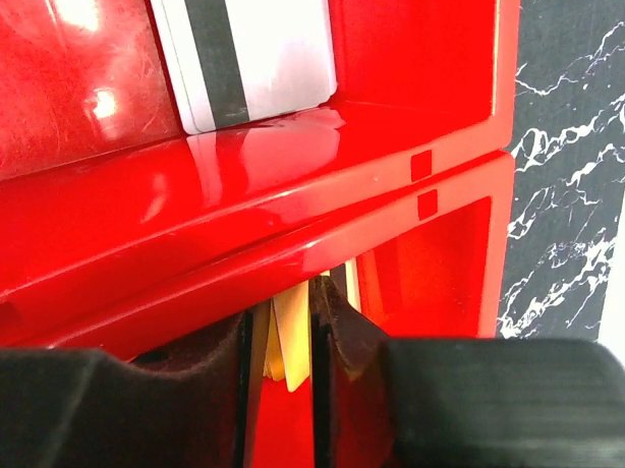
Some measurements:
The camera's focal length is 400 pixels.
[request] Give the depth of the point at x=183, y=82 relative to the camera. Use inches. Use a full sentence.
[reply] The camera sees the point at x=183, y=82 at a depth of 5.0 in.
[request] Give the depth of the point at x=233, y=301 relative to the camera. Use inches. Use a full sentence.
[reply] The camera sees the point at x=233, y=301 at a depth of 3.1 in.
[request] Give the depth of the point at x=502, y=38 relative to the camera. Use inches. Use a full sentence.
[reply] The camera sees the point at x=502, y=38 at a depth of 3.8 in.
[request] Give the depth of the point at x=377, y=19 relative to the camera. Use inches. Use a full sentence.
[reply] The camera sees the point at x=377, y=19 at a depth of 5.1 in.
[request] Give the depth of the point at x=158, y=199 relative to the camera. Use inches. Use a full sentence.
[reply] The camera sees the point at x=158, y=199 at a depth of 3.3 in.
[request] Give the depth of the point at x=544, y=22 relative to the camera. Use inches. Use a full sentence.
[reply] The camera sees the point at x=544, y=22 at a depth of 8.6 in.
